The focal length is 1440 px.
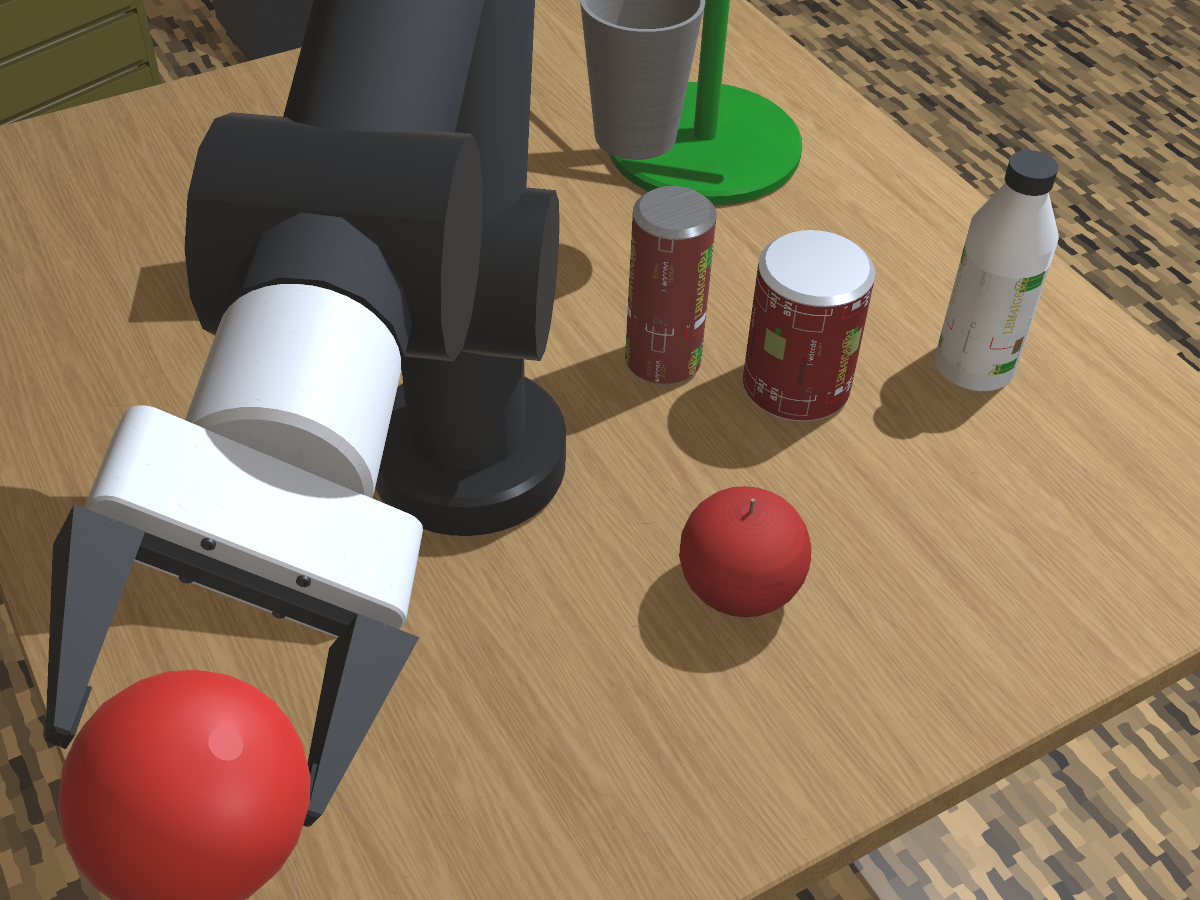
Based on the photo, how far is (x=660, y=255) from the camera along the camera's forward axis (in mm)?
905

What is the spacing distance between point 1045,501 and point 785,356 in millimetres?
191

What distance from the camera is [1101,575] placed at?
0.886 meters

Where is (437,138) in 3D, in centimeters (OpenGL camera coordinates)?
(-6.6, 12.7, -58.7)

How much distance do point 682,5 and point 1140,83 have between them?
5.486ft

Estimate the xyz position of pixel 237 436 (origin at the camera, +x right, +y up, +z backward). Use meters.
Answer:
(-0.126, 0.005, -0.501)

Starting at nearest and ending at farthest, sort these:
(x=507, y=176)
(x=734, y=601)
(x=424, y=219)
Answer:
1. (x=424, y=219)
2. (x=507, y=176)
3. (x=734, y=601)

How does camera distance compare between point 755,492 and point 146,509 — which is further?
point 755,492

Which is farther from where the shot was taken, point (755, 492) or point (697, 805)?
point (755, 492)

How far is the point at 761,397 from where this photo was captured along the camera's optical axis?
0.965 metres

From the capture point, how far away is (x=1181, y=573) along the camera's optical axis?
88.8 centimetres

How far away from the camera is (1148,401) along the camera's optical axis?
3.255 ft

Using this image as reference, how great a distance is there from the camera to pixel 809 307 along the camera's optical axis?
2.928ft

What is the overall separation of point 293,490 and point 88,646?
9.4 cm

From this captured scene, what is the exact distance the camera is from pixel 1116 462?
3.122 feet

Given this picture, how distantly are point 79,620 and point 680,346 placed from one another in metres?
0.577

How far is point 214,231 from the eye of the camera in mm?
571
